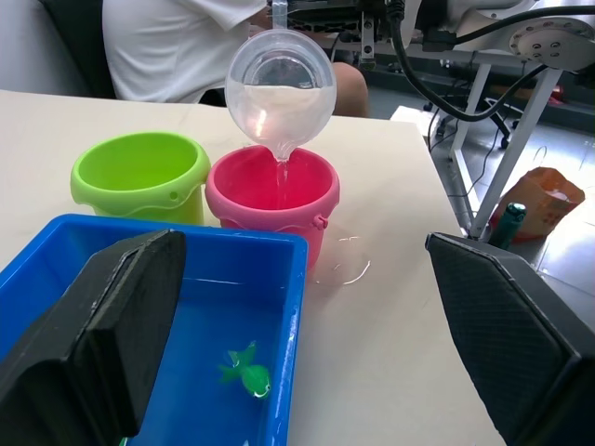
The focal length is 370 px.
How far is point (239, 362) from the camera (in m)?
0.257
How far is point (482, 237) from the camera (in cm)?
147.1
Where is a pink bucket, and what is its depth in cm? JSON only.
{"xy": [243, 190], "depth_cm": 35.1}
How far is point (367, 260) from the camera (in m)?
0.371
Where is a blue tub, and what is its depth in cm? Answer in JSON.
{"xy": [243, 287], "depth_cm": 28.7}
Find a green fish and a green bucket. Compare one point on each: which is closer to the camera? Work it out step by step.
Green fish: pixel (255, 375), depth ~ 24.1 cm
Green bucket: pixel (155, 190), depth ~ 29.3 cm
Comparison: 24.1 < 29.3
Closer: green fish
